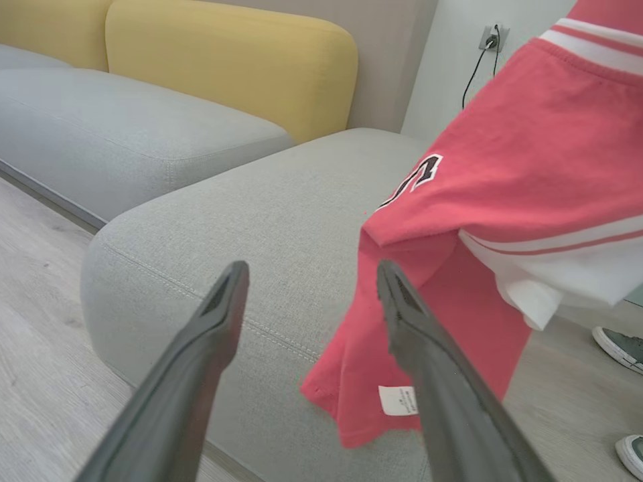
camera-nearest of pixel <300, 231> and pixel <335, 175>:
Pixel <300, 231>
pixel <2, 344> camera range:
642 millimetres
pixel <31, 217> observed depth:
1009 millimetres
